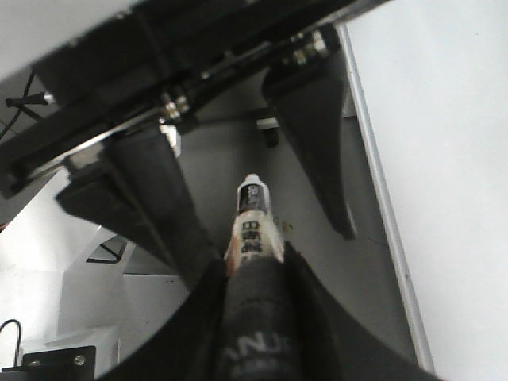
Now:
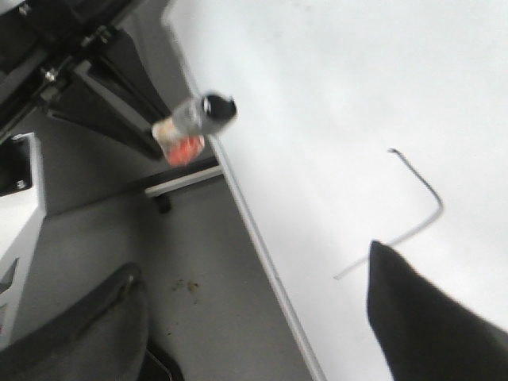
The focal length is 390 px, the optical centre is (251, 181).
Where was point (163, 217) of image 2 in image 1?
[269, 150]
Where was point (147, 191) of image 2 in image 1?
[258, 123]
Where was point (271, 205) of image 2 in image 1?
[420, 189]
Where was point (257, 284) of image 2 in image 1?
[353, 240]
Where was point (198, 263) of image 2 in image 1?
[296, 204]
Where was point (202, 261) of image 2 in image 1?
[300, 204]
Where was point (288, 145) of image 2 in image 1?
[464, 125]
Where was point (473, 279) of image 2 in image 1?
out of view
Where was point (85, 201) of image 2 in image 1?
[199, 121]
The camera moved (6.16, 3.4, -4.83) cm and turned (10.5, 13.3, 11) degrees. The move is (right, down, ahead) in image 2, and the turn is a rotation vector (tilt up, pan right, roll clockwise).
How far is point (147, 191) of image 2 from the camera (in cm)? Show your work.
Match in image 1: (258, 123)
Lens distortion: small
Corrected for the turn = (258, 123) rotated by (-10.5, -13.3, -11) degrees = (162, 203)
Disparity in x = 162 − 147 = 15 px
Pixels from centre = 162 − 251 = -89 px
Depth = (focal length × move right − pixels from centre × move ahead) / disparity = (390 × 6.16 − (-89) × (-4.83)) / 15 = (2402.4 − 429.87) / 15 = 1972.53 / 15 = 131.5 cm
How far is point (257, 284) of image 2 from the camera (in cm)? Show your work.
Match in image 1: (353, 240)
Lens distortion: small
Corrected for the turn = (353, 240) rotated by (-10.5, -13.3, -11) degrees = (279, 300)
Disparity in x = 279 − 257 = 22 px
Pixels from centre = 279 − 251 = 28 px
Depth = (focal length × move right − pixels from centre × move ahead) / disparity = (390 × 6.16 − 28 × (-4.83)) / 22 = (2402.4 − (-135.24)) / 22 = 2537.64 / 22 = 115.3 cm
